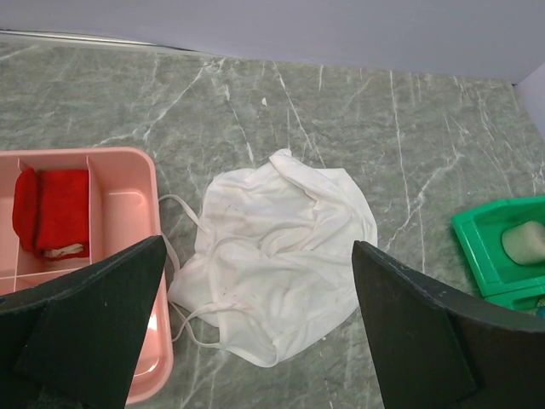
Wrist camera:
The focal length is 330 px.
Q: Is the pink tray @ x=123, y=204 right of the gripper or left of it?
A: Left, no doubt.
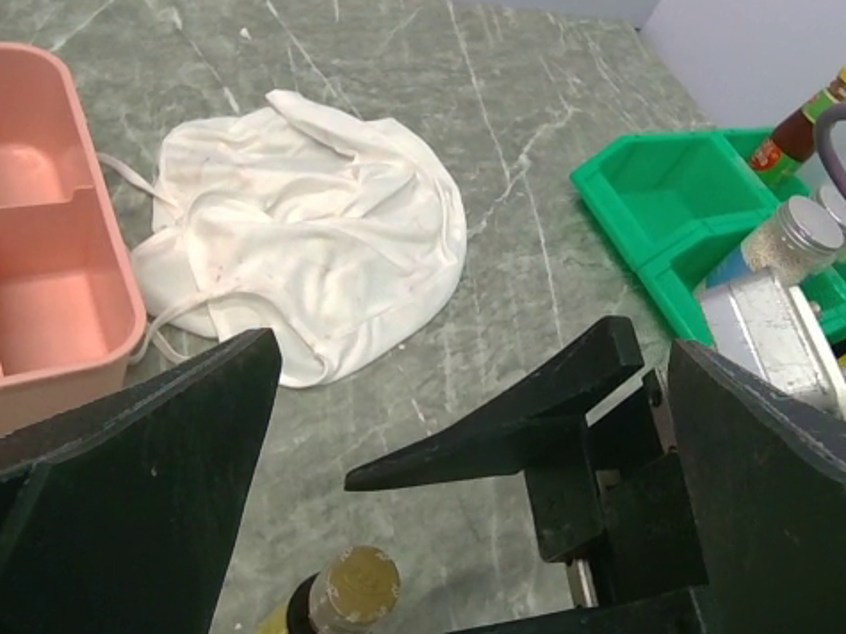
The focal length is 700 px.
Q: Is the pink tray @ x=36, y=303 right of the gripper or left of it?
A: Left, no doubt.
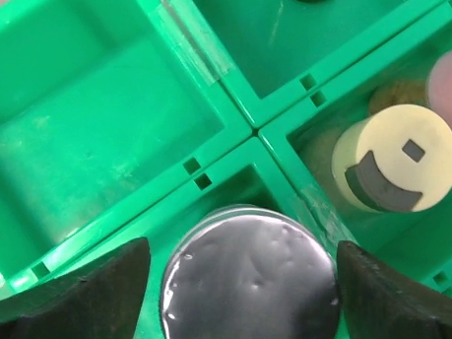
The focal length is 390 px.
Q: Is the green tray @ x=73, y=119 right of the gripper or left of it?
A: Left, no doubt.
